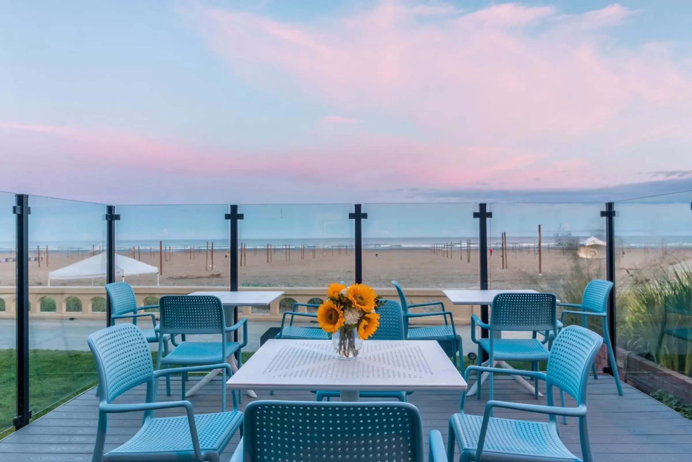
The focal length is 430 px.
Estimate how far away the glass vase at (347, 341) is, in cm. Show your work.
Opposite edges: (331, 340), (363, 340)
True size ≈ 15.6 cm
Size in pixels = 363 - 331 = 32 px
Distance from the camera = focal length * true size / size in pixels = 430 * 15.6 / 32 = 209.6 cm
